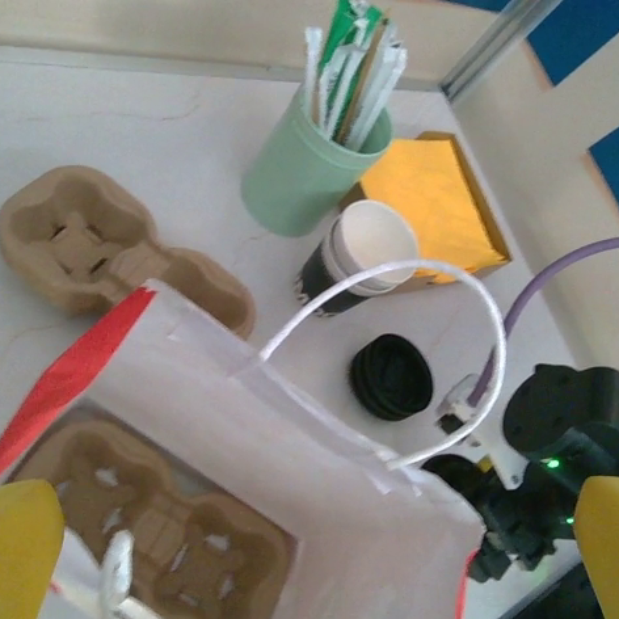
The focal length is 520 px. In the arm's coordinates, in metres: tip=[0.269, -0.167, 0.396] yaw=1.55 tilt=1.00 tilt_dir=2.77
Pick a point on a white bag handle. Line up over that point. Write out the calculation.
White bag handle: pixel (484, 407)
Spot straight below the gripper: (91, 555)
Gap right in the picture ~ 0.228 m
Gap up in the picture ~ 0.093 m
Picture right, in the arm's axes = (cos(yaw), sin(yaw)) = (cos(1.55), sin(1.55)) = (0.021, 1.000)
Picture up, in the arm's axes = (-sin(yaw), cos(yaw)) = (-1.000, 0.021)
Move = gap right * picture right + gap up * picture up = 0.228 * (0.021, 1.000) + 0.093 * (-1.000, 0.021) = (-0.088, 0.230) m
Goal = tip + move = (0.269, -0.167) + (-0.088, 0.230) = (0.181, 0.063) m
Length of the move = sqrt((-0.088)**2 + 0.230**2) = 0.246 m
Lined up before moving (within 0.02 m)? 0.246 >= 0.02, so no
